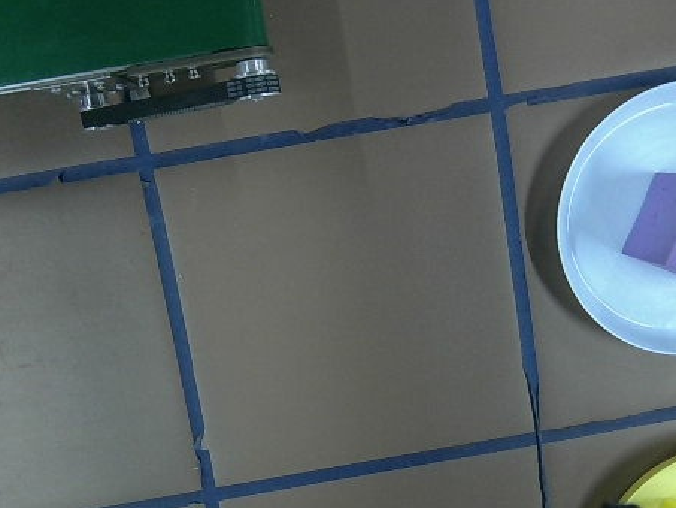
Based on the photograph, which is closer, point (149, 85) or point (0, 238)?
point (149, 85)

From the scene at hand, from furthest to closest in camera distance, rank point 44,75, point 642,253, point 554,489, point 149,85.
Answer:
point 554,489
point 642,253
point 149,85
point 44,75

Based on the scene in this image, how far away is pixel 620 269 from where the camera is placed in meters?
0.48

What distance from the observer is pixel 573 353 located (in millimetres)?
491

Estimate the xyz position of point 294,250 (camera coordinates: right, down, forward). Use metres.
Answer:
(-0.030, -0.003, 0.475)

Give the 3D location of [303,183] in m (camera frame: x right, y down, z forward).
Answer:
(-0.023, -0.048, 0.469)

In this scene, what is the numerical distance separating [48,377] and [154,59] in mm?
238

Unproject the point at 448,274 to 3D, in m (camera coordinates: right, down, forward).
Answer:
(0.077, 0.014, 0.480)

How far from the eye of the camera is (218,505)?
1.629 feet

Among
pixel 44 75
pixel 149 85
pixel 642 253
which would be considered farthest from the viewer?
pixel 642 253

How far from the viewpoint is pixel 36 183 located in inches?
18.19

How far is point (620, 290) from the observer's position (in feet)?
1.58

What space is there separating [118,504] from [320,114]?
1.024 ft

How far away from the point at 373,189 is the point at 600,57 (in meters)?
0.17

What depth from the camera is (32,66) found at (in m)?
0.38

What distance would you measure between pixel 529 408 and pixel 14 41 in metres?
0.41

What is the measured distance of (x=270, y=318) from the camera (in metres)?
0.48

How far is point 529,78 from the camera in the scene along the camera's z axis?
1.528ft

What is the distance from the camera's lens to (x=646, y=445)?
0.50 m

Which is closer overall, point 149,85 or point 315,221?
point 149,85

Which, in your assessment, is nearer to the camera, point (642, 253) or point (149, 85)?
point (149, 85)

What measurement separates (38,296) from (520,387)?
1.126 feet

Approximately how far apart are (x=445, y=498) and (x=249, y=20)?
352mm
